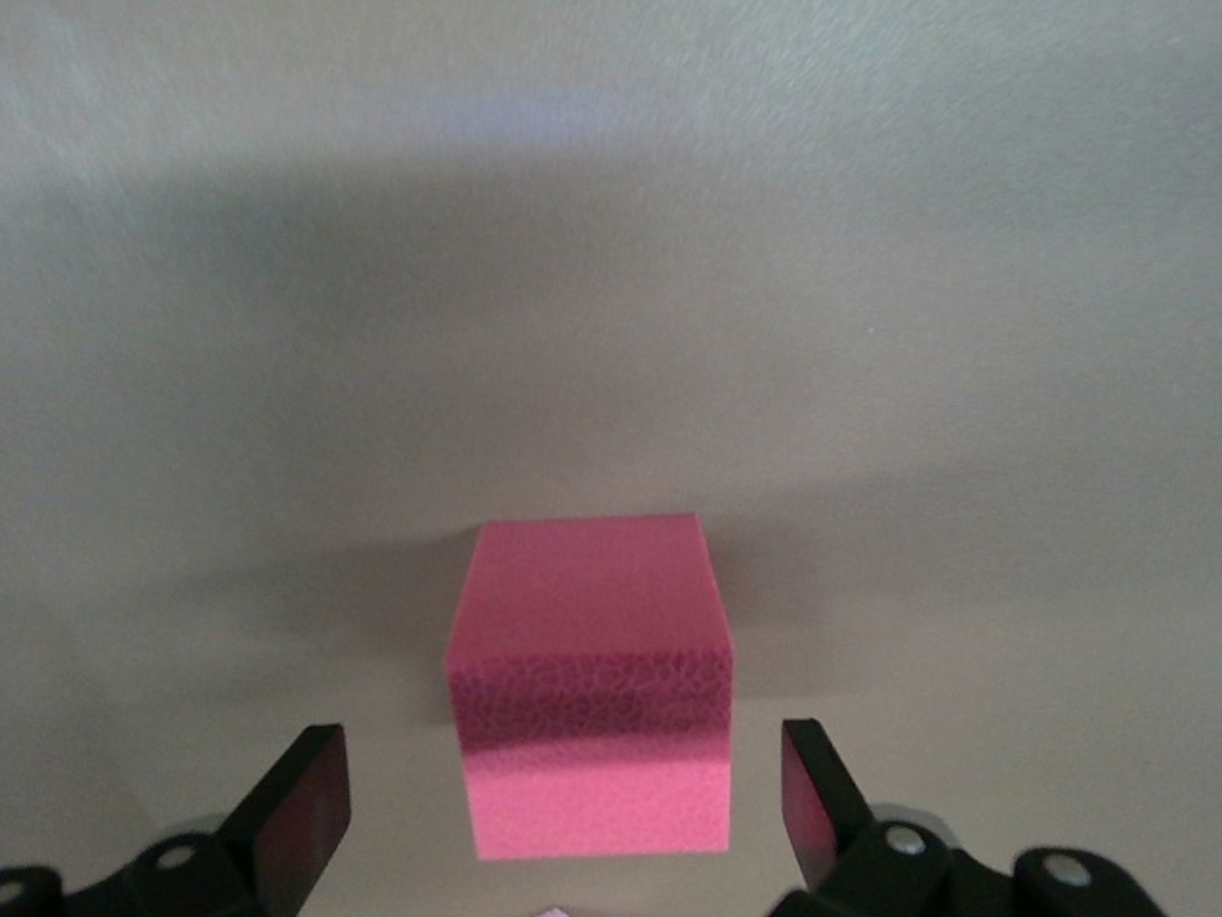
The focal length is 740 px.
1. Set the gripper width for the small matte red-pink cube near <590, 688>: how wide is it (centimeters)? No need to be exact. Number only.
6
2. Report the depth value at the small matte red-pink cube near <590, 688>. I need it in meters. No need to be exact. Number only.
0.15
